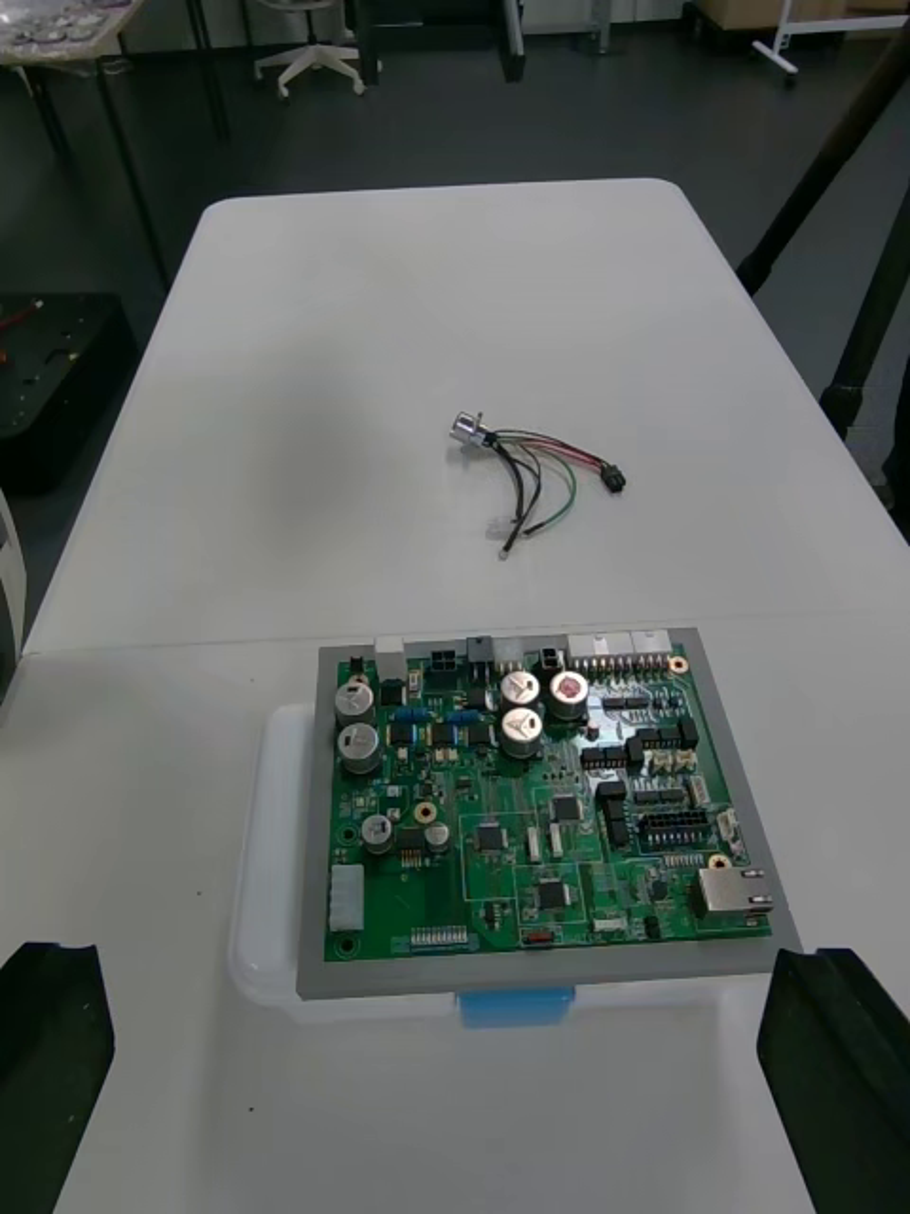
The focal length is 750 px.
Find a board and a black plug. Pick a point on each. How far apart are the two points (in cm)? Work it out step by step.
Board: at (634, 816), depth ≈ 31.7 cm
Black plug: at (607, 475), depth ≈ 67.4 cm
Difference across the image ≈ 22.0 cm
Depth difference = 67.4 − 31.7 = 35.7 cm
Total distance = √(difference across the image² + depth difference²) = √(22.0² + 35.7²) = 41.9 cm
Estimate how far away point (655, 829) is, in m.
0.305
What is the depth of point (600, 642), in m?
0.365
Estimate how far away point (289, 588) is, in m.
0.599
